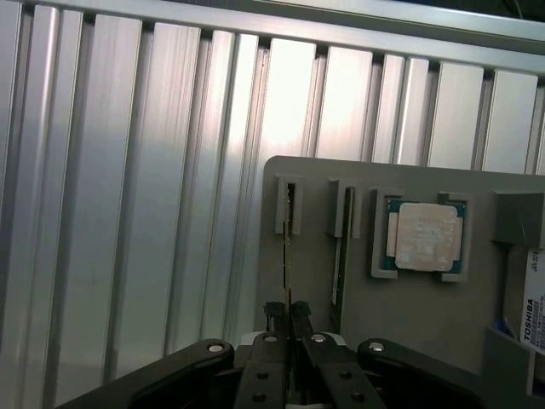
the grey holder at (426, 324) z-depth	228 millimeters
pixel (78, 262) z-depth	228 millimeters
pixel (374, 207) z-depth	222 millimeters
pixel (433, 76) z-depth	236 millimeters
